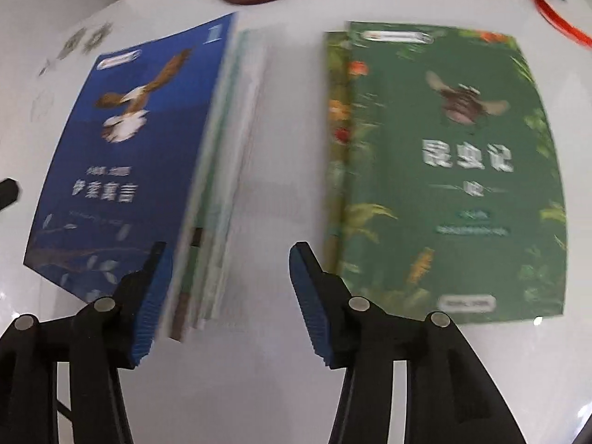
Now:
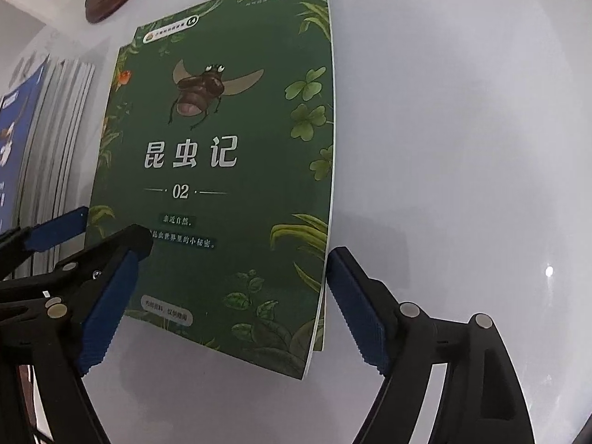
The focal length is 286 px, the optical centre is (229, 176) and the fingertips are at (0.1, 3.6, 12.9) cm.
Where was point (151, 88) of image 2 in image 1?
[404, 87]
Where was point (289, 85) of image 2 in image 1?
[525, 117]
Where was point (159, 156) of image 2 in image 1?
[446, 156]
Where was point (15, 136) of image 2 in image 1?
[156, 104]
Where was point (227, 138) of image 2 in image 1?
[499, 148]
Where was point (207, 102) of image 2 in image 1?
[472, 114]
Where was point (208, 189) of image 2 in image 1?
[497, 188]
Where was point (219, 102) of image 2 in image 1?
[486, 118]
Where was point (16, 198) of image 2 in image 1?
[192, 189]
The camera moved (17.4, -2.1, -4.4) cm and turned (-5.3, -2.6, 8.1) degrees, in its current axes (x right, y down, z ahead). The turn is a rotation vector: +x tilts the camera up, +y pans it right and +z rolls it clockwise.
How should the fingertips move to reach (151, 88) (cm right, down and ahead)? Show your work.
Same point in image 1: (404, 87)
Lens distortion: too large to triangulate
Depth ≈ 19.6 cm
Right of the camera ≈ -5.6 cm
Down from the camera ≈ -6.4 cm
From the fingertips = (right, down, depth) - fingertips = (-5.6, -6.4, 19.6) - (0.1, 3.6, 12.9) = (-5.7, -10.0, 6.7) cm
Between the fingers? no
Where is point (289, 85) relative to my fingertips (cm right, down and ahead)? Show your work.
Same point in image 1: (525, 117)
Lens distortion: too large to triangulate
Depth ≈ 13.9 cm
Right of the camera ≈ 3.1 cm
Down from the camera ≈ -4.6 cm
From the fingertips = (right, down, depth) - fingertips = (3.1, -4.6, 13.9) - (0.1, 3.6, 12.9) = (3.0, -8.2, 1.0) cm
Between the fingers? no
